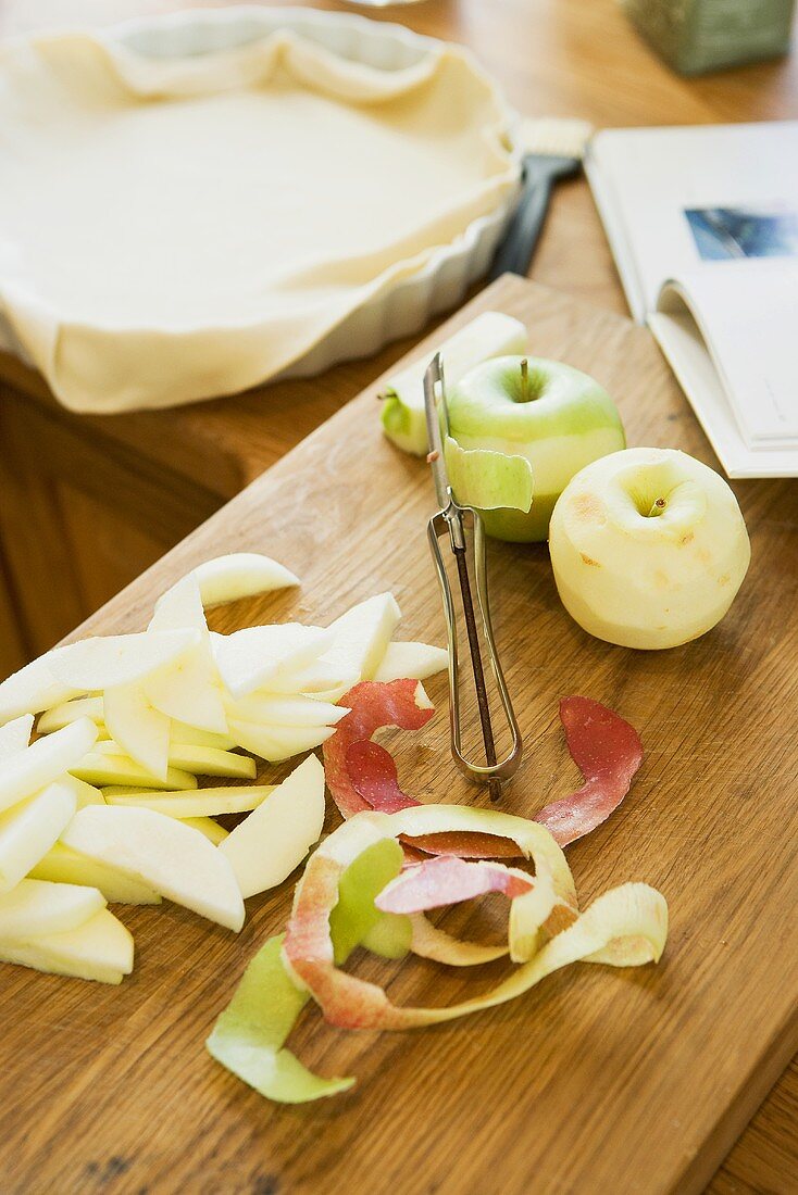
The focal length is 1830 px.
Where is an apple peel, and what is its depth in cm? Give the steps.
Location: (369, 1006)
Endpoints: (286, 934), (666, 931)
Span in pixels = sqrt((666 - 286)**2 + (934 - 931)**2) = 380 px
True span ~ 11.3 cm
Distance = focal length * true span / span in pixels = 1830 * 11.3 / 380 = 54.4 cm
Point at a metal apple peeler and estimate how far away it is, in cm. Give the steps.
Location: (460, 550)
Endpoints: (435, 356), (496, 797)
Span in pixels = sqrt((496 - 435)**2 + (797 - 356)**2) = 445 px
True span ~ 15.3 cm
Distance = focal length * true span / span in pixels = 1830 * 15.3 / 445 = 62.9 cm
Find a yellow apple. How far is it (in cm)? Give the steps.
Location: (647, 549)
Endpoints: (643, 449), (652, 646)
Span in pixels = sqrt((652 - 643)**2 + (646 - 449)**2) = 197 px
True span ~ 6.8 cm
Distance = focal length * true span / span in pixels = 1830 * 6.8 / 197 = 63.2 cm
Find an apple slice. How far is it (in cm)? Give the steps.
Location: (161, 858)
Endpoints: (76, 815), (241, 901)
Span in pixels = sqrt((241 - 76)**2 + (901 - 815)**2) = 186 px
True span ~ 5.7 cm
Distance = focal length * true span / span in pixels = 1830 * 5.7 / 186 = 56.1 cm
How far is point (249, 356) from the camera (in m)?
0.781
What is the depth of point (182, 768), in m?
0.597
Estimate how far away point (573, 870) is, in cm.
57.4
